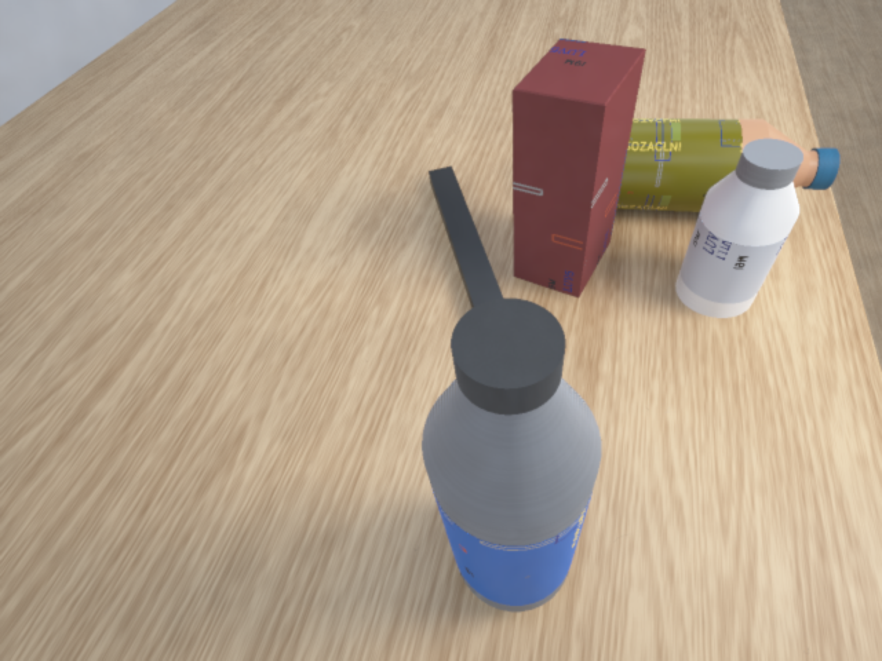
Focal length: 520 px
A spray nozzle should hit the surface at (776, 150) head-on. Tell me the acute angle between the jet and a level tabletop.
Around 90 degrees.
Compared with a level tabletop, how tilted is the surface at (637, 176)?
Around 71 degrees.
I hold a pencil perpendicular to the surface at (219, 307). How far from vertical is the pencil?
Around 0 degrees.
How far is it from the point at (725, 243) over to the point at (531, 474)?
Around 237 mm.
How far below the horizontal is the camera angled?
Around 51 degrees.
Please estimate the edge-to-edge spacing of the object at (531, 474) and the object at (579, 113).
Around 155 mm.
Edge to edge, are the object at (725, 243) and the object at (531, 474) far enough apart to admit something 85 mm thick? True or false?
True.
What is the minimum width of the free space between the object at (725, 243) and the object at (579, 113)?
Around 57 mm.
